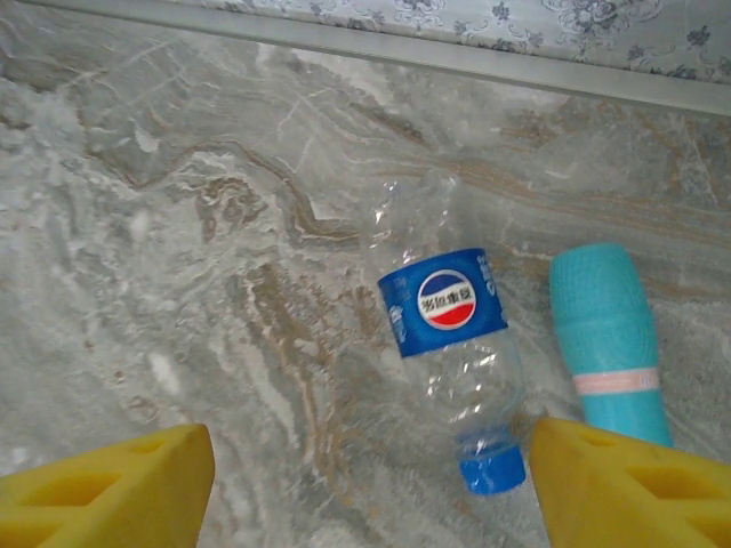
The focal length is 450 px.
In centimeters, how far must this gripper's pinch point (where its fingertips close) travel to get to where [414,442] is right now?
16.4

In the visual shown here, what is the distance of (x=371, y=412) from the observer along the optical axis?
25.4 cm

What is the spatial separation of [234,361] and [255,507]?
0.085 metres

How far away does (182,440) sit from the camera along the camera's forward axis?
0.081 meters

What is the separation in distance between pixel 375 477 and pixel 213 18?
373 millimetres

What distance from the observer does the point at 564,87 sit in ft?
0.936

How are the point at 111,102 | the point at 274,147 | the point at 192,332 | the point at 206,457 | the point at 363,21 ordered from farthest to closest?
the point at 111,102 > the point at 363,21 > the point at 274,147 > the point at 192,332 > the point at 206,457

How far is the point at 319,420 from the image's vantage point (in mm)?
259

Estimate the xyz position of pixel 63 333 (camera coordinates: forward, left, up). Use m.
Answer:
(0.310, 0.213, -0.042)

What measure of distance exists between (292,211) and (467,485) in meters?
0.194

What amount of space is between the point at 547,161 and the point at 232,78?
0.239 meters

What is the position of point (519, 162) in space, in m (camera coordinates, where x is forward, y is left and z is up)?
(0.276, -0.094, 0.069)

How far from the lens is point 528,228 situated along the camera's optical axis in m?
0.264

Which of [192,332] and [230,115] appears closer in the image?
[192,332]

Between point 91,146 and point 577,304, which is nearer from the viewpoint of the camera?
point 577,304

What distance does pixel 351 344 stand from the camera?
26.7cm

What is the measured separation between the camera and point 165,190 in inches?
12.79

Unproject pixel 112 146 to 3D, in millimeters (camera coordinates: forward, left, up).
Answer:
(346, 199, 100)

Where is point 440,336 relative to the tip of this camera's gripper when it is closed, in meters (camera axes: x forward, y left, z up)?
(0.109, -0.032, 0.007)

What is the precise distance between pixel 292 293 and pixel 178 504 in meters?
0.206

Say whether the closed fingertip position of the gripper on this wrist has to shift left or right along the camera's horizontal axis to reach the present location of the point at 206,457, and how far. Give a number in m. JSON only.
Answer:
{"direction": "left", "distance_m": 0.034}

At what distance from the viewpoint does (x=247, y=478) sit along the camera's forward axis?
25.8 centimetres

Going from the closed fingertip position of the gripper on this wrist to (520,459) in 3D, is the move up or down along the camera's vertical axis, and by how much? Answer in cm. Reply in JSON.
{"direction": "down", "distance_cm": 5.1}

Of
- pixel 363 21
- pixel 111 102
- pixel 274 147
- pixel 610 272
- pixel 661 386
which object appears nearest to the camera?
pixel 610 272

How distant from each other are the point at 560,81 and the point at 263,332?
0.823ft

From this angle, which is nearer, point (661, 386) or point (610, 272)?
point (610, 272)

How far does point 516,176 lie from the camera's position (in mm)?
274
